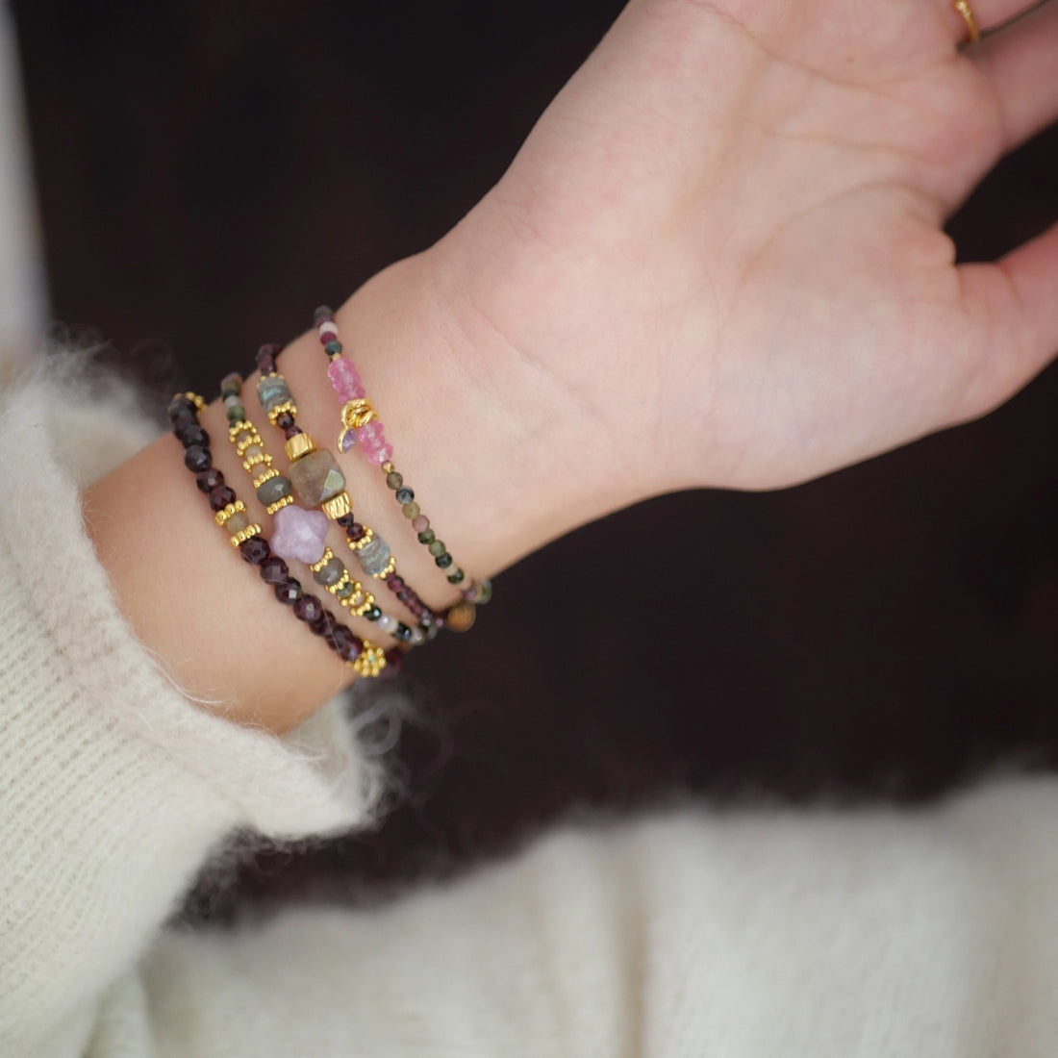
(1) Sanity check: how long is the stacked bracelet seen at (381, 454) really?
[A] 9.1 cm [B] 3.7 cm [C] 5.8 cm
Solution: [C]
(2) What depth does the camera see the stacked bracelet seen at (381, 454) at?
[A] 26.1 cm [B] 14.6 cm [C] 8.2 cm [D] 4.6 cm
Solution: [A]
